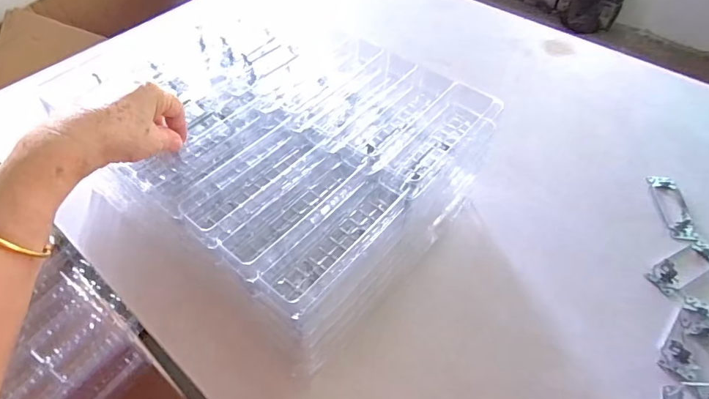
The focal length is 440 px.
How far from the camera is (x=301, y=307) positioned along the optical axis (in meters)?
0.369

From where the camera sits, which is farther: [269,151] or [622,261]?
[622,261]

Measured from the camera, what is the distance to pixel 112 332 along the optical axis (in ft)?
2.494

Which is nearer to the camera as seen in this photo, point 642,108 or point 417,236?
point 417,236

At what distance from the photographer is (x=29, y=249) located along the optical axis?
304mm

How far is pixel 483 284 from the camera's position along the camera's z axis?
557 mm

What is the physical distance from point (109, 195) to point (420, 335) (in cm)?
46.4

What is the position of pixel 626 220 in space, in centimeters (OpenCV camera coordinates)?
(37.7, 2.9, 64.4)

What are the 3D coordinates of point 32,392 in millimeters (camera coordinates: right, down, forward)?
(-498, 298, 662)

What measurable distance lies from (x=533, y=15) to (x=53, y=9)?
2.399m

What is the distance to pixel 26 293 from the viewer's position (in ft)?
1.028

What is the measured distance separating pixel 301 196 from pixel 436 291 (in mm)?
210

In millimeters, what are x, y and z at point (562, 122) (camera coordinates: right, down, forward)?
(344, -128, 757)

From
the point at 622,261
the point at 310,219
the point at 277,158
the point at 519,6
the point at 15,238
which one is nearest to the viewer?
the point at 15,238

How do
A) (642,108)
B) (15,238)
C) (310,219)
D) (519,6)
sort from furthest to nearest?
(519,6) → (642,108) → (310,219) → (15,238)

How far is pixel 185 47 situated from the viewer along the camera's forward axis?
1.928ft

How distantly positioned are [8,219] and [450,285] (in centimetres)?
44.7

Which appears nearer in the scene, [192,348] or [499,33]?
[192,348]

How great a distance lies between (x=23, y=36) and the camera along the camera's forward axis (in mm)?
1319

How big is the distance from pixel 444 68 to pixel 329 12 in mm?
294

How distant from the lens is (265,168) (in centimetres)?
47.2

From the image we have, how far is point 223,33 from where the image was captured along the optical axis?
0.599 m

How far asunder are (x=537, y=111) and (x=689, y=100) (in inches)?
10.66
